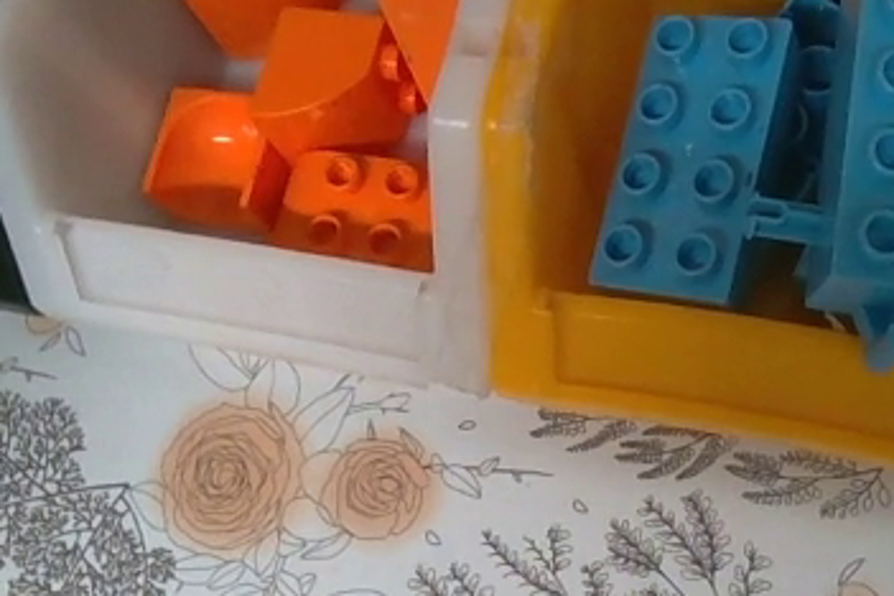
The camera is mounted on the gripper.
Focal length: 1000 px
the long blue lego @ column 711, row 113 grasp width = 32 mm
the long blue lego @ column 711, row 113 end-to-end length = 61 mm
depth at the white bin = 232 mm
